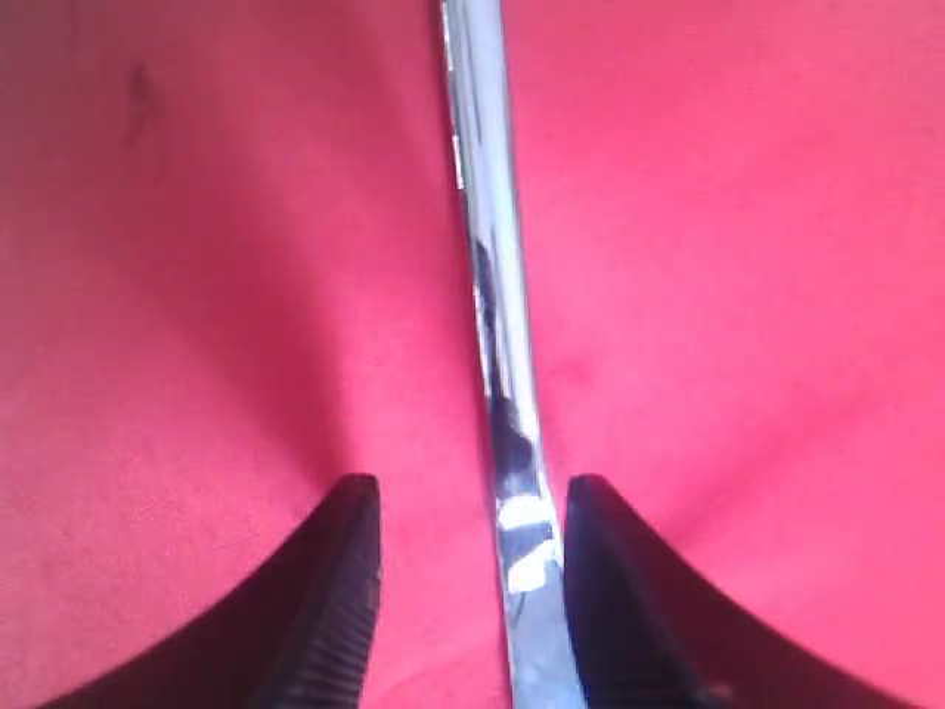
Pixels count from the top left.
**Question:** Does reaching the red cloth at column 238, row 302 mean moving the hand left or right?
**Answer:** left

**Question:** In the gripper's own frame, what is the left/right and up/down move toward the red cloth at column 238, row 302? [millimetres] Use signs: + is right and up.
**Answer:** (-41, 34)

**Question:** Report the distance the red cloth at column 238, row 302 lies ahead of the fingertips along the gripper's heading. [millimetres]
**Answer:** 17

